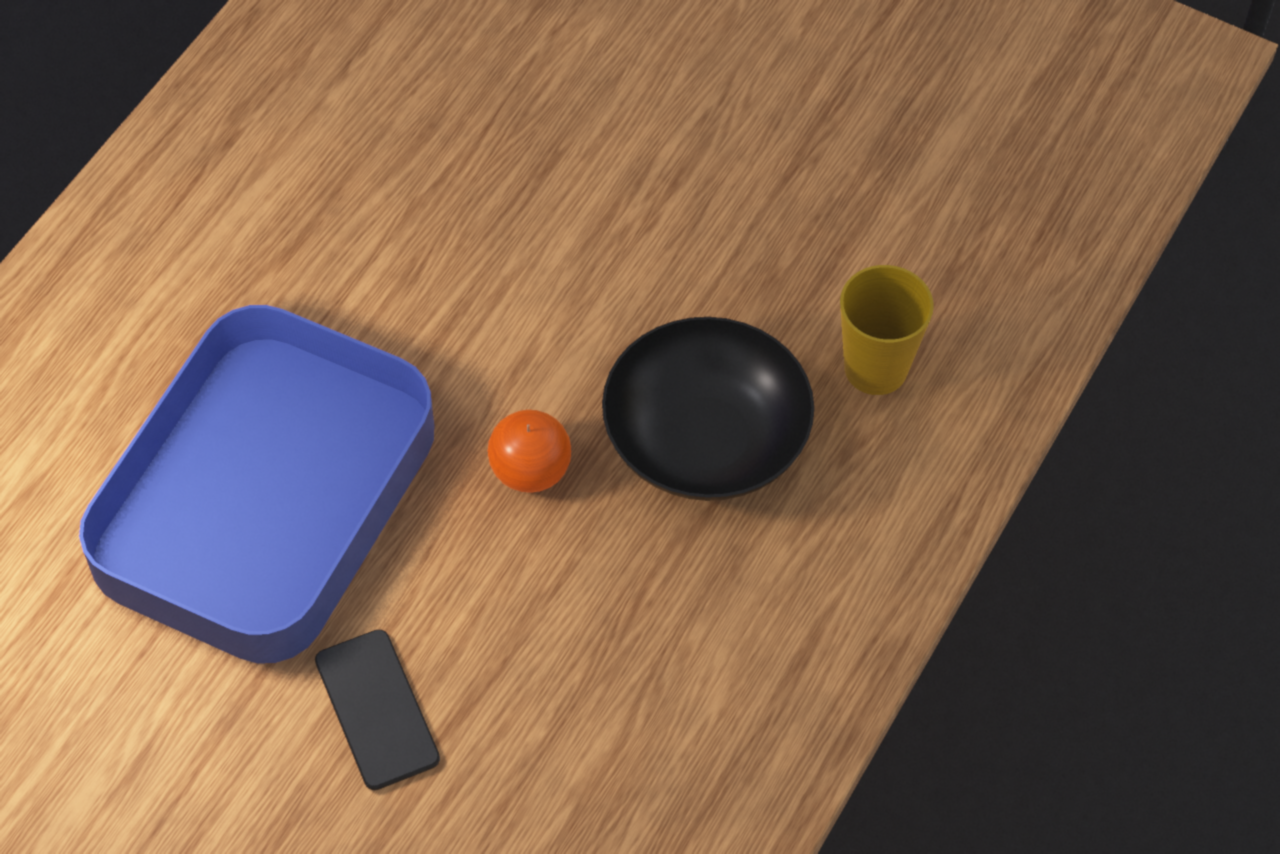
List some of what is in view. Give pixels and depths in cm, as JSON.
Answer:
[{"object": "bin", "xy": [259, 483], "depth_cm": 235.8}, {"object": "phone", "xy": [377, 709], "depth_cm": 223.3}]

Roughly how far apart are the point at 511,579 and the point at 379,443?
193 millimetres

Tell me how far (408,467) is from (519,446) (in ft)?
0.367

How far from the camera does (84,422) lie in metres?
2.395

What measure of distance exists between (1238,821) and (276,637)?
127.7cm

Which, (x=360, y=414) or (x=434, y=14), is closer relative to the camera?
(x=360, y=414)

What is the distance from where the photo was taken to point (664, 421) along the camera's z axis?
239.6 cm

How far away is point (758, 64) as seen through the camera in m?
2.629

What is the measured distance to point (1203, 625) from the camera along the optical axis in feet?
10.082

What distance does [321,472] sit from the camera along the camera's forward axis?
2365 millimetres

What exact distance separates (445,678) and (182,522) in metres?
0.296

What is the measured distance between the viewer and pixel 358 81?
261.3cm

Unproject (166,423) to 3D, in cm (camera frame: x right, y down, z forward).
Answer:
(-44.6, -0.3, 236.8)

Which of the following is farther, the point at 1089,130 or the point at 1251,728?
the point at 1251,728

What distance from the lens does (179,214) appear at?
2.522 metres

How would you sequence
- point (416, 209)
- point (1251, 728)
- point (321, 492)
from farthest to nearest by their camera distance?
point (1251, 728) > point (416, 209) > point (321, 492)

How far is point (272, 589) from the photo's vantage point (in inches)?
90.56

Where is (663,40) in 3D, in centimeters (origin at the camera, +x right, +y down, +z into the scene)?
(2.5, -40.7, 264.5)
